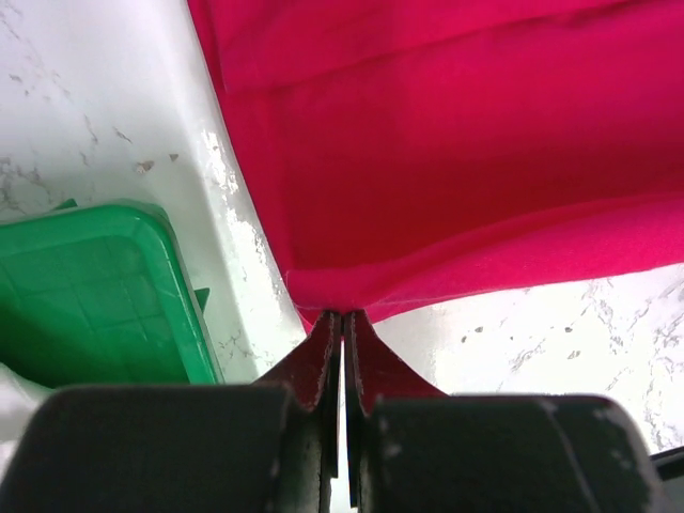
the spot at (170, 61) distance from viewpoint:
7.4 inches
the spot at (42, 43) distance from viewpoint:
7.0 inches
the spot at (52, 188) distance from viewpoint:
7.9 inches
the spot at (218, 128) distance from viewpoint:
8.0 inches
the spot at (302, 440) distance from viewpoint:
1.8 inches
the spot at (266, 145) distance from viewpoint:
8.2 inches
